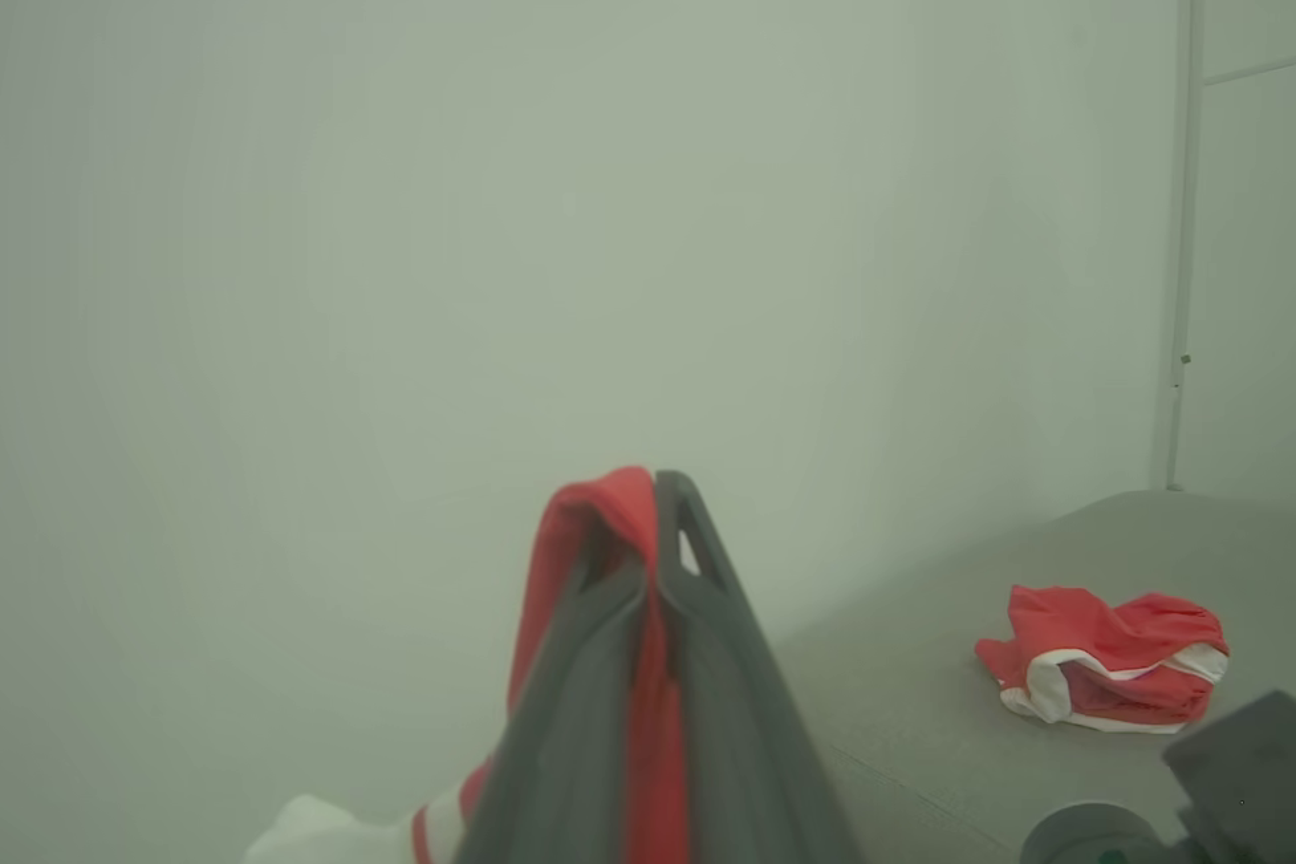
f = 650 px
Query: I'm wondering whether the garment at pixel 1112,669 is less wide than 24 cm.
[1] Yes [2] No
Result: [1]
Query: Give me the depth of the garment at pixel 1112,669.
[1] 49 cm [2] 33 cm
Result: [1]
